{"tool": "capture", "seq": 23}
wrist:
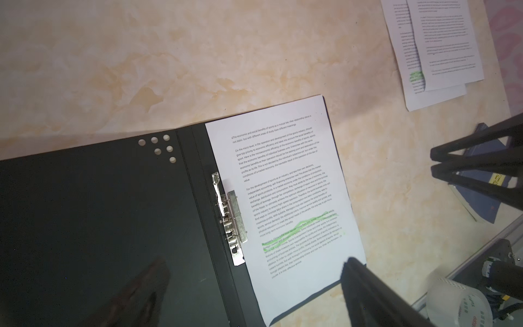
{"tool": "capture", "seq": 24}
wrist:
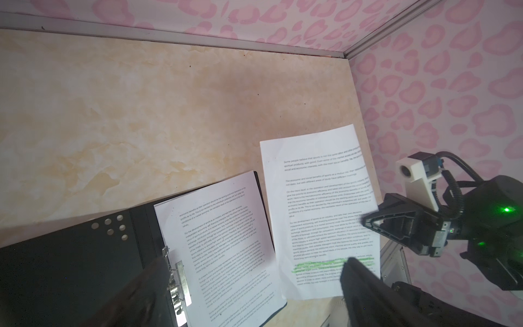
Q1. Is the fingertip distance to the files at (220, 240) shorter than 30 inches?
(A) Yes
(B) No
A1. A

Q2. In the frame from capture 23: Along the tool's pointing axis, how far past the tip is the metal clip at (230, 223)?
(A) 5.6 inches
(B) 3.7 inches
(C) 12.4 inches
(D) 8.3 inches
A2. A

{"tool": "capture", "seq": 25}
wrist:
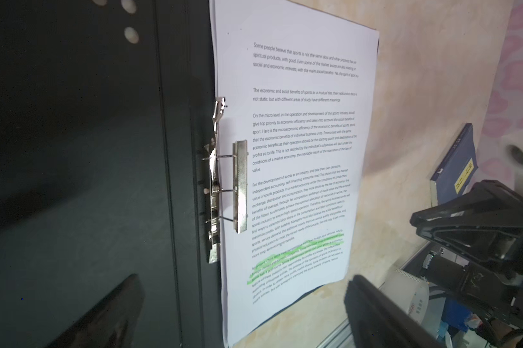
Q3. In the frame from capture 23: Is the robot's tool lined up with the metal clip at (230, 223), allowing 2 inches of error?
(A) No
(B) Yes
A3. A

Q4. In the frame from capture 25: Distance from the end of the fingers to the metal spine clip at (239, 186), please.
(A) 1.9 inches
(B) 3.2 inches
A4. B

